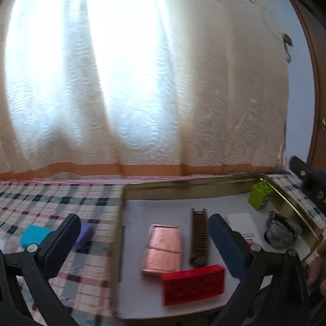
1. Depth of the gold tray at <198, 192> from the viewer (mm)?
259 millimetres
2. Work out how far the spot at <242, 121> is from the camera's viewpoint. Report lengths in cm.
31.1 centimetres
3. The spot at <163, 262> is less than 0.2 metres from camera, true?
yes
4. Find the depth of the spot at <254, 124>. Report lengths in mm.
314 millimetres
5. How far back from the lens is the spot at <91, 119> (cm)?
27.6 centimetres
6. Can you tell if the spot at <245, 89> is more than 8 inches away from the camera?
yes
